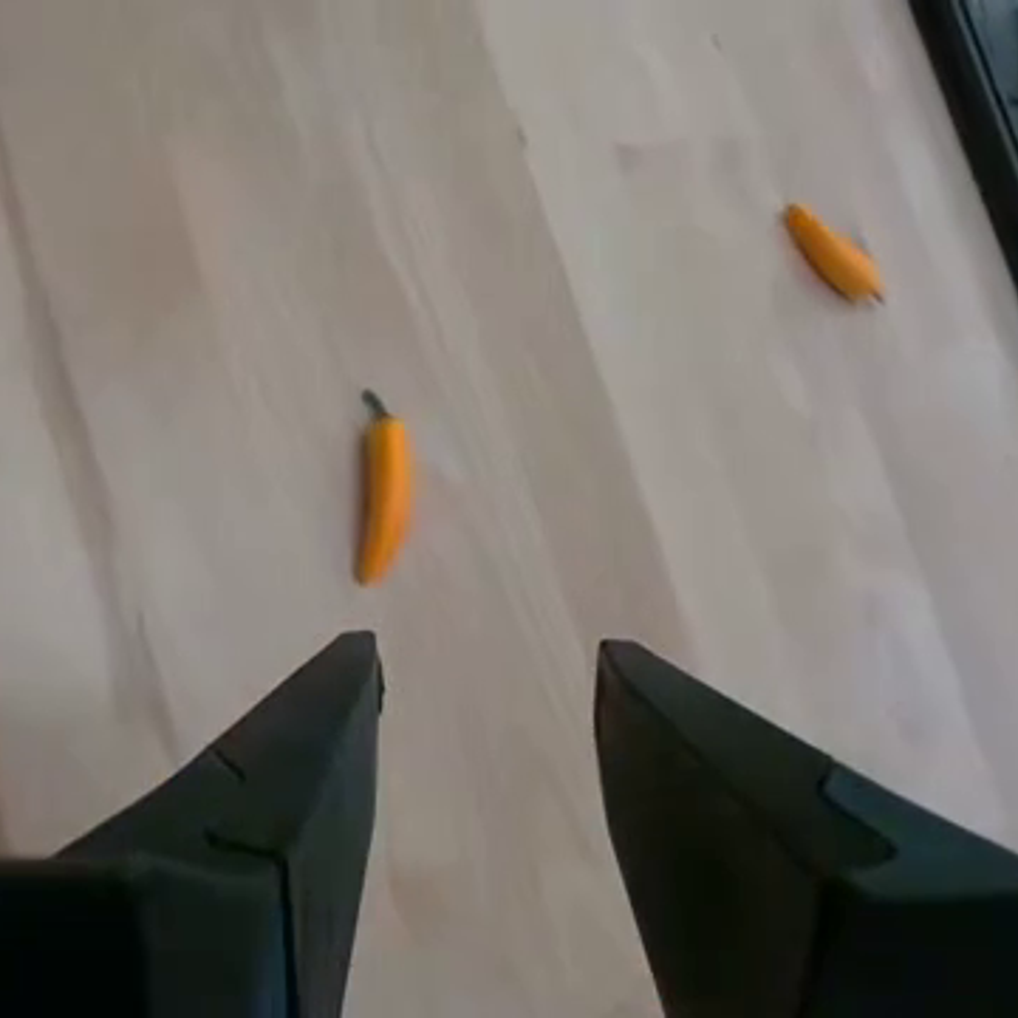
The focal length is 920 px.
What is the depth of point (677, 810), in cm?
8.1
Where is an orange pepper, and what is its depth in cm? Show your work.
Position in the image: (383, 490)
Edges: (381, 582), (388, 412)
Apparent size = sqrt((388 - 381)**2 + (582 - 412)**2) = 170 px
Real size ~ 5.4 cm
Distance = focal length * real size / apparent size = 920 * 5.4 / 170 = 29.2 cm
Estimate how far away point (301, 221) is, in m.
0.303
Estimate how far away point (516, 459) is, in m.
0.321
